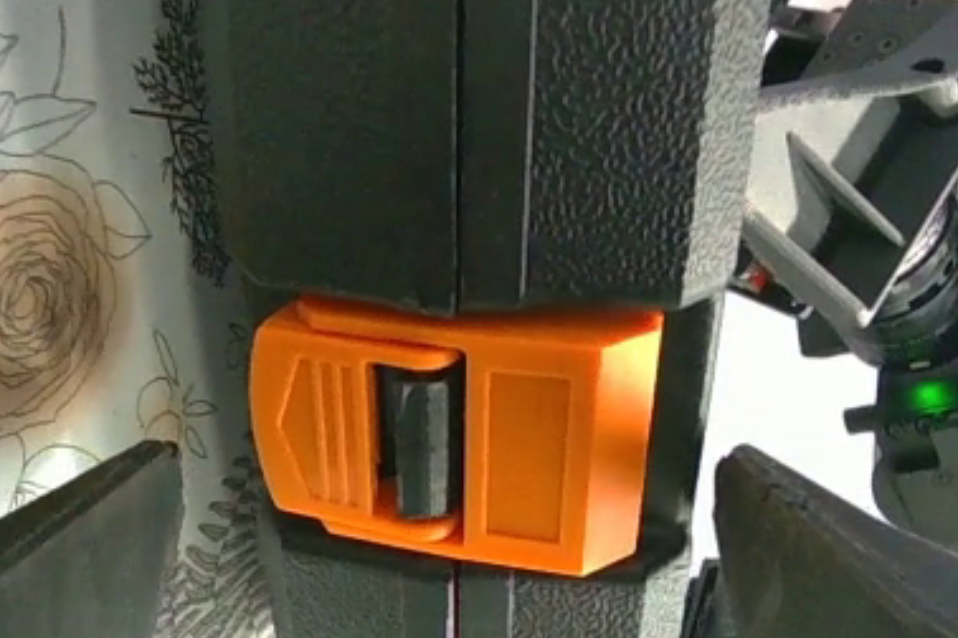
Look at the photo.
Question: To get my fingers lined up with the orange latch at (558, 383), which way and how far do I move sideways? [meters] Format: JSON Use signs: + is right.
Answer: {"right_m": 0.015}

